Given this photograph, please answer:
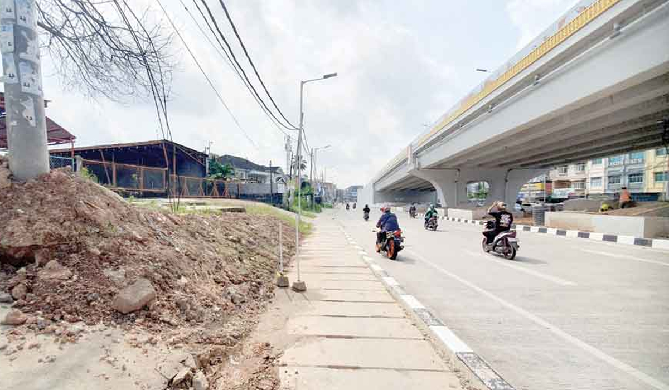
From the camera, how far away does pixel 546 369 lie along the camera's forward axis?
2588 mm

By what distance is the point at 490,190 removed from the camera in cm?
3072

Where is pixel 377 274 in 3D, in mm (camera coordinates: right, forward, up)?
(842, 6012, -1548)

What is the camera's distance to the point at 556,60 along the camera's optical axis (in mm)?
10656

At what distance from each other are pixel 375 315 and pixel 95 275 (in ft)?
9.53

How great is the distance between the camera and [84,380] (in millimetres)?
1909

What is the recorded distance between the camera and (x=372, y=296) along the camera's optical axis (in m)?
4.53

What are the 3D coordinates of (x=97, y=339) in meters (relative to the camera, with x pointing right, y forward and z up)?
(-1.75, 2.27, -1.06)

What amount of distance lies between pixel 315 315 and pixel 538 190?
71722mm

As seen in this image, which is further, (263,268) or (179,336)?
(263,268)

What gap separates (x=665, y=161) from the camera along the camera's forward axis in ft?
104

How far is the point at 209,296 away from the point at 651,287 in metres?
6.60

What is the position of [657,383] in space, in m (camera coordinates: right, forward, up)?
(2.48, 2.37, -1.45)

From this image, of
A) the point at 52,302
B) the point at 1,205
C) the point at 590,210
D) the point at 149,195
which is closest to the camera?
the point at 52,302

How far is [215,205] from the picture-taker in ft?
39.6

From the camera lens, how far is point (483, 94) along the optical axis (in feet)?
51.8

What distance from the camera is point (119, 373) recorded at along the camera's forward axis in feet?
6.69

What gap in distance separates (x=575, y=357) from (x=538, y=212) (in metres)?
16.7

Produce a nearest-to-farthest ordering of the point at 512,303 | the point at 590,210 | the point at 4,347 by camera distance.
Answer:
1. the point at 4,347
2. the point at 512,303
3. the point at 590,210

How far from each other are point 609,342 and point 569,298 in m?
1.54

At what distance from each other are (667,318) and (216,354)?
496 cm

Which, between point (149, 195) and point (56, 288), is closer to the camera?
point (56, 288)

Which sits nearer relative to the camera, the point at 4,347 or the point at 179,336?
the point at 4,347
